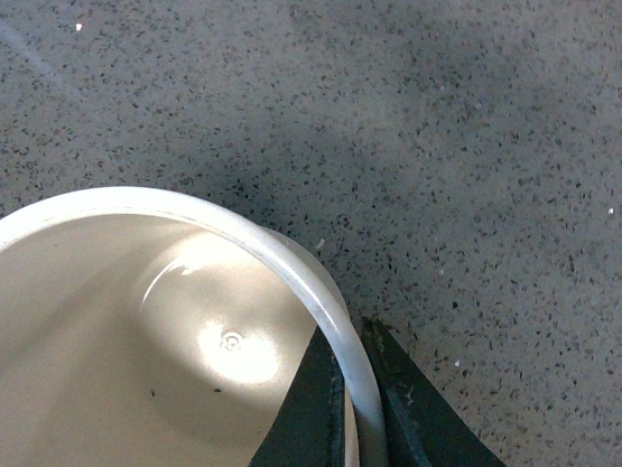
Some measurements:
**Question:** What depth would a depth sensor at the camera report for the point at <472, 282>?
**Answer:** around 18 cm

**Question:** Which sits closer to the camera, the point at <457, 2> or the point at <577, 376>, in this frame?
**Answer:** the point at <577, 376>

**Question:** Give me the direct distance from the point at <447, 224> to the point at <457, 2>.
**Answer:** around 11 cm

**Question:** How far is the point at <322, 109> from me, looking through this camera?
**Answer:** around 20 cm

